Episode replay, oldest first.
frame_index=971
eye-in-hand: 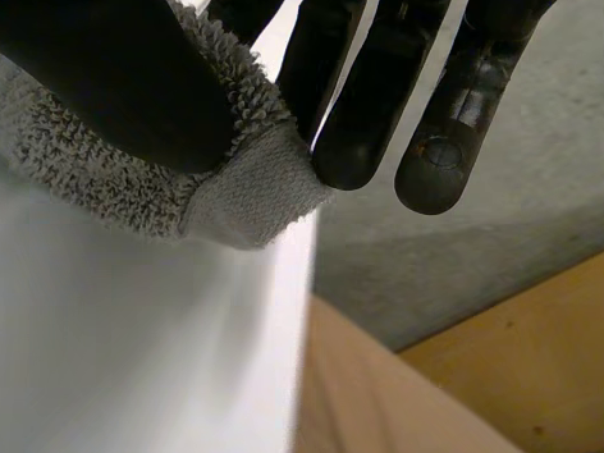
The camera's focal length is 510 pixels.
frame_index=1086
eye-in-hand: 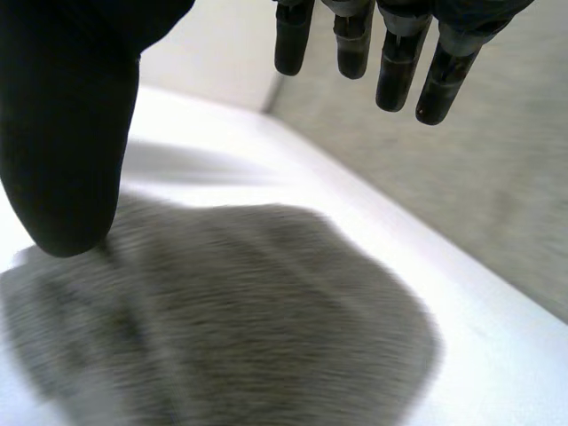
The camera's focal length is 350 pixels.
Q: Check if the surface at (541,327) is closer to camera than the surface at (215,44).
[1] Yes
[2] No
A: 1
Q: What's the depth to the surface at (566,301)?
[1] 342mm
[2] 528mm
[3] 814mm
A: 2
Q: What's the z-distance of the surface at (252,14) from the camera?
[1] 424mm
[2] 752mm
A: 2
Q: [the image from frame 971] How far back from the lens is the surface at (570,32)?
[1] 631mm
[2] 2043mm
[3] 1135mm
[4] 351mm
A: 1
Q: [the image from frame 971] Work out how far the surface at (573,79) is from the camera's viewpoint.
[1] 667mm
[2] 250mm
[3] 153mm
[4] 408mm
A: 1
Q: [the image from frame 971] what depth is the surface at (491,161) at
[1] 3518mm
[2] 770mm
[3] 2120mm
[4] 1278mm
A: 2
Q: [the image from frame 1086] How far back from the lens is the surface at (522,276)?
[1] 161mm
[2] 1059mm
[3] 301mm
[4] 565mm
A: 4
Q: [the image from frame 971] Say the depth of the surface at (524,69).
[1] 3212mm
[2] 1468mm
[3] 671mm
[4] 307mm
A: 3
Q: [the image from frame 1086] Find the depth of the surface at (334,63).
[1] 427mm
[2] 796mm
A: 2
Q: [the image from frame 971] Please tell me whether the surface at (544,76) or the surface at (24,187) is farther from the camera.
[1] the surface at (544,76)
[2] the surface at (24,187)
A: 1
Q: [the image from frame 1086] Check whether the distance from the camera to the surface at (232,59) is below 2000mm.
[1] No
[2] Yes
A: 2
